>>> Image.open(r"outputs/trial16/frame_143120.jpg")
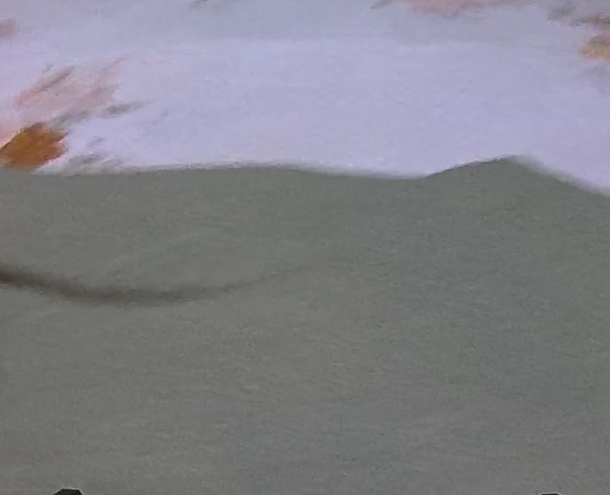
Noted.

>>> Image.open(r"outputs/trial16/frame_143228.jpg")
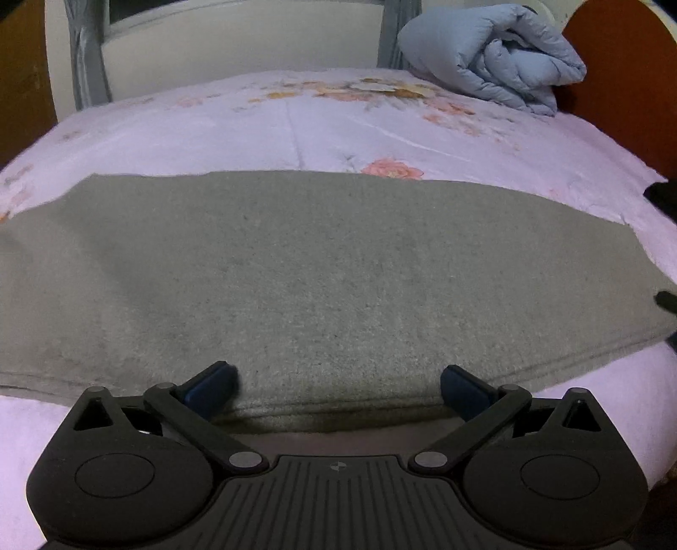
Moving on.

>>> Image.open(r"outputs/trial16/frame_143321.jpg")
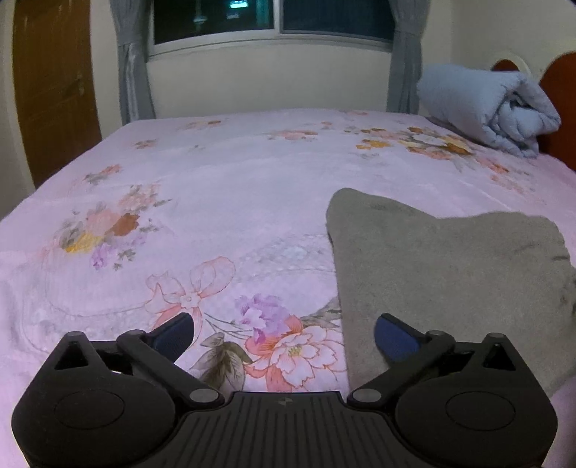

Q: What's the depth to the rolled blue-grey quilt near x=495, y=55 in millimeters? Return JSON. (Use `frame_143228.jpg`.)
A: {"estimate_mm": 589}
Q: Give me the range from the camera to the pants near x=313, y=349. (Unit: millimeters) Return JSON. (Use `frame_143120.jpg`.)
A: {"estimate_mm": 215}
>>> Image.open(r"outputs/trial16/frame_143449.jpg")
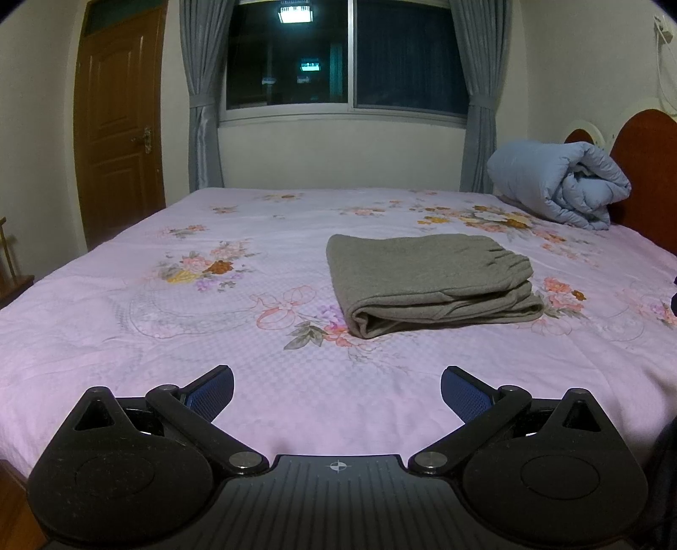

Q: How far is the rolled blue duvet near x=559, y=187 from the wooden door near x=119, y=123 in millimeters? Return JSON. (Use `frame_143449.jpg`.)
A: {"estimate_mm": 2480}
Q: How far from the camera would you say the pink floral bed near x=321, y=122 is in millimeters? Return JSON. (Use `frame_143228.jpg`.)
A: {"estimate_mm": 396}
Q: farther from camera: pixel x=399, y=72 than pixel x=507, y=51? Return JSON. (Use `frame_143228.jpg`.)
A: {"estimate": true}
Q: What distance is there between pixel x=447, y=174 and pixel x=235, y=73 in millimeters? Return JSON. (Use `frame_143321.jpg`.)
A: {"estimate_mm": 1415}
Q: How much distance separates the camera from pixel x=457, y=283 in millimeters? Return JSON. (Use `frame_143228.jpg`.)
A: {"estimate_mm": 187}
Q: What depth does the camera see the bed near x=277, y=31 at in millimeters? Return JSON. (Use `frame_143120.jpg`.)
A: {"estimate_mm": 577}
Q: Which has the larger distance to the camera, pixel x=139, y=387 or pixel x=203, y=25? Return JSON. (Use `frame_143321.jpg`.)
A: {"estimate": "pixel x=203, y=25"}
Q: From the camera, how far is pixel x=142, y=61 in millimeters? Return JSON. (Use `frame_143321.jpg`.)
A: {"estimate_mm": 1246}
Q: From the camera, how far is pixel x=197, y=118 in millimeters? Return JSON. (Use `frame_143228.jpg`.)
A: {"estimate_mm": 452}
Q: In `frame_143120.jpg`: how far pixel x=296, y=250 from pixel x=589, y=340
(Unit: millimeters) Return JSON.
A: {"estimate_mm": 118}
